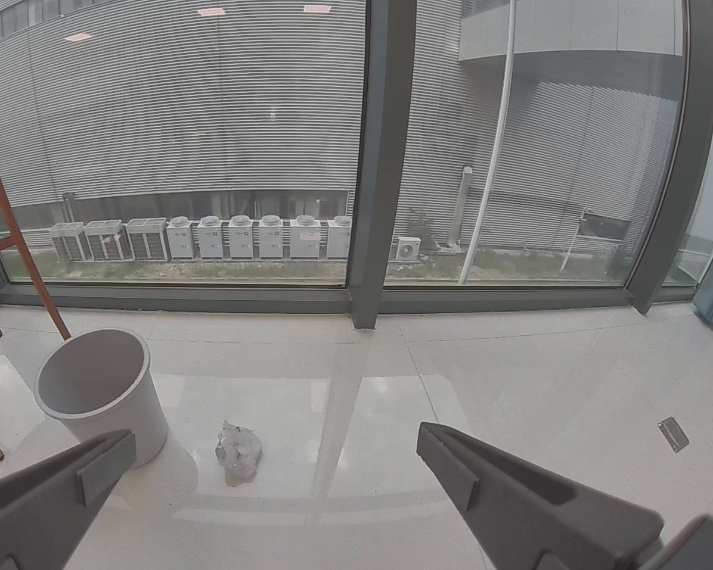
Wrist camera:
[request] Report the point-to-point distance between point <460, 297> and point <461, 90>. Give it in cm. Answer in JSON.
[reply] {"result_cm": 66.3}
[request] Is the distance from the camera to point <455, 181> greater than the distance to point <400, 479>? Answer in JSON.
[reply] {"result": true}
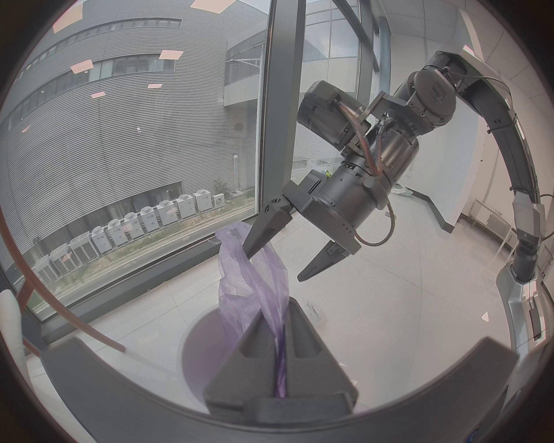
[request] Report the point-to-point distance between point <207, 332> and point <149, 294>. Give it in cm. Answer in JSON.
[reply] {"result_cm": 42.8}
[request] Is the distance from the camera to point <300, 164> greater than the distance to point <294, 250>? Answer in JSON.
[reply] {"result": true}
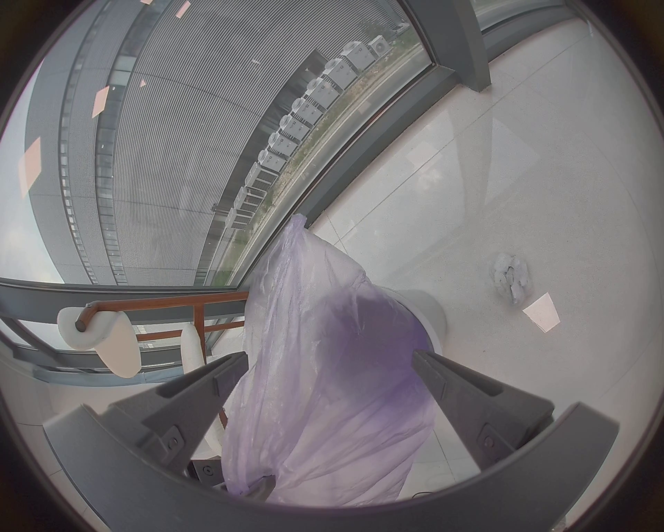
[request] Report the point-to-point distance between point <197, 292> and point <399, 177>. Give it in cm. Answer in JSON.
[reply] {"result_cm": 108.8}
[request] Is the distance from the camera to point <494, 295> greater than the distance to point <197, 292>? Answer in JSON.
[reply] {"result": false}
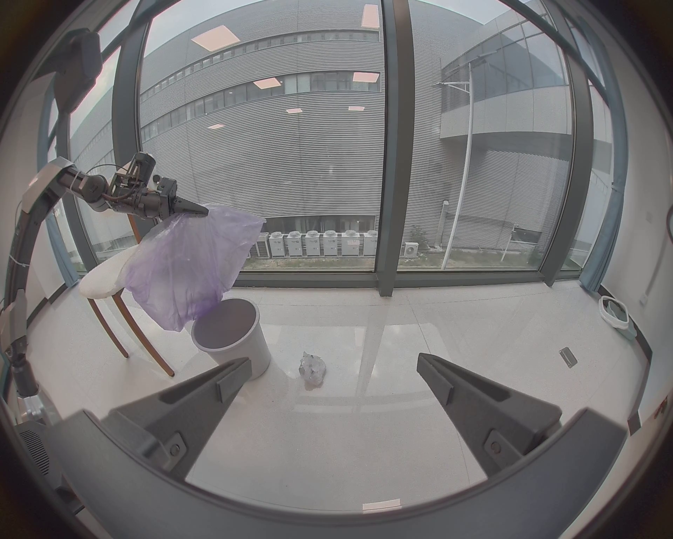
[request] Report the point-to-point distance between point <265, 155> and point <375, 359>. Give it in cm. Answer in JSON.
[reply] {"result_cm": 100.1}
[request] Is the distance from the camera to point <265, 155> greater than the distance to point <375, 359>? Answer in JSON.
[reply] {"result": true}
